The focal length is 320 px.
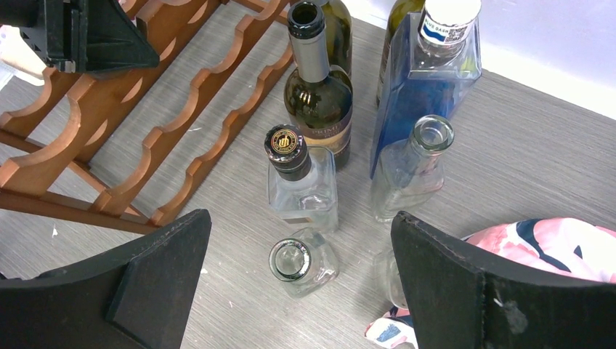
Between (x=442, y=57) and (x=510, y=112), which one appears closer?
(x=442, y=57)

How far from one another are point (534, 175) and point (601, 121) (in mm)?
134

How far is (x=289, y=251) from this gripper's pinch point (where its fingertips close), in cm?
7.4

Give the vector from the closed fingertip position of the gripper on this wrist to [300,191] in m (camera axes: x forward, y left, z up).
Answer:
(0.131, 0.000, 0.006)

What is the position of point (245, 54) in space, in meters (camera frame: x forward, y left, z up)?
(0.429, 0.080, 0.170)

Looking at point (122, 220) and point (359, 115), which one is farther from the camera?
point (359, 115)

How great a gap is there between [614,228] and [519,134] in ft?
0.56

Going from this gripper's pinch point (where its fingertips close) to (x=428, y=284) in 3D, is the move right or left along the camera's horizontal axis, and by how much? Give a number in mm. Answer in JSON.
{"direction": "right", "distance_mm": 45}

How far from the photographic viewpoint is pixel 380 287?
0.44 meters

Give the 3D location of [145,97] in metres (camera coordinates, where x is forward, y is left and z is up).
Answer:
(0.583, 0.296, 0.152)

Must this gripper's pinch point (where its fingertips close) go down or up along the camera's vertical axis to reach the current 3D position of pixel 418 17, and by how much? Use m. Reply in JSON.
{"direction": "up", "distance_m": 0.133}

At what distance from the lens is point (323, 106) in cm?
31.4

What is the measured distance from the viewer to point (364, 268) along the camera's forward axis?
1.475 ft

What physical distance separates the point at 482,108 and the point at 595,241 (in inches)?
9.18

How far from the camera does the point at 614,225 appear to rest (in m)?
0.42

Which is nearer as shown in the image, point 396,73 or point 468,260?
point 468,260

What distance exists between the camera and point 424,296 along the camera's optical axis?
109 mm

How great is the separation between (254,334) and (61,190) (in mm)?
424

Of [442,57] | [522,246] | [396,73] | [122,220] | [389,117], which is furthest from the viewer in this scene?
[122,220]

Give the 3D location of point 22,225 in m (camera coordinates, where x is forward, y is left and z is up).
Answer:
(0.540, 0.489, -0.081)

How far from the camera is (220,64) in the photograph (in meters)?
0.41

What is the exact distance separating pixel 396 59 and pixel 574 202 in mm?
385

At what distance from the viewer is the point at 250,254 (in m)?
0.48

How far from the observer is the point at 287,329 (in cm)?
43.9

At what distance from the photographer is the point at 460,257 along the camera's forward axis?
87 mm

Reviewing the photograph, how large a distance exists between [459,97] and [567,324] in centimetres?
22.4

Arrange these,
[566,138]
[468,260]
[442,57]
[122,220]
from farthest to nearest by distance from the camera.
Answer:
[566,138] > [122,220] > [442,57] > [468,260]
